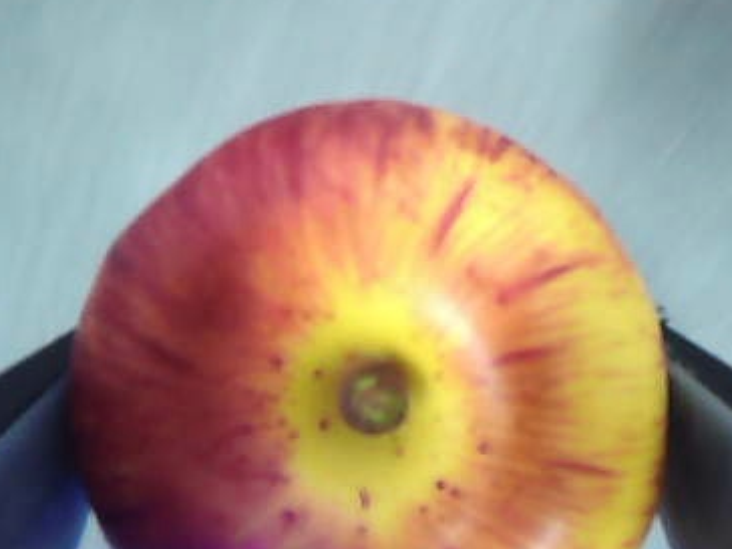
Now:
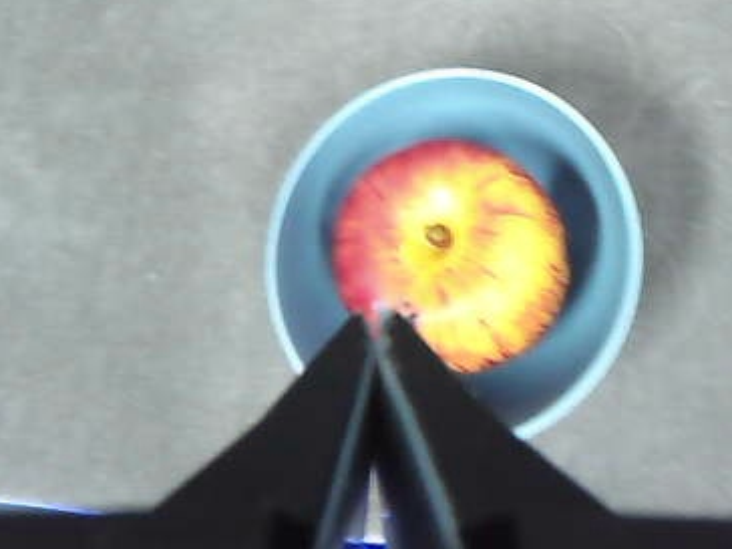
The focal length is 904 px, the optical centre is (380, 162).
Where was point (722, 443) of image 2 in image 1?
out of view
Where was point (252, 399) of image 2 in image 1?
hidden
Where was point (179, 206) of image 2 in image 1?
hidden
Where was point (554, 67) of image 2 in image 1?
hidden
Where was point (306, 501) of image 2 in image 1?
on the gripper
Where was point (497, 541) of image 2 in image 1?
on the gripper
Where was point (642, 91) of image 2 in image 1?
hidden
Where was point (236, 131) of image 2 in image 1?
hidden
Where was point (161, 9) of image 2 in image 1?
[119, 26]
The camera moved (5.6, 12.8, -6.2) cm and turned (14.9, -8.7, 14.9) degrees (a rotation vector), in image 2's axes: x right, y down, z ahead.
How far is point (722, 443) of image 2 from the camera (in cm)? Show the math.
Same point in image 1: out of view, so can't triangulate
Depth ≈ 29.5 cm
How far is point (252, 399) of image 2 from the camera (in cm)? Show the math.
Same point in image 1: hidden, so can't triangulate
Depth ≈ 35.5 cm
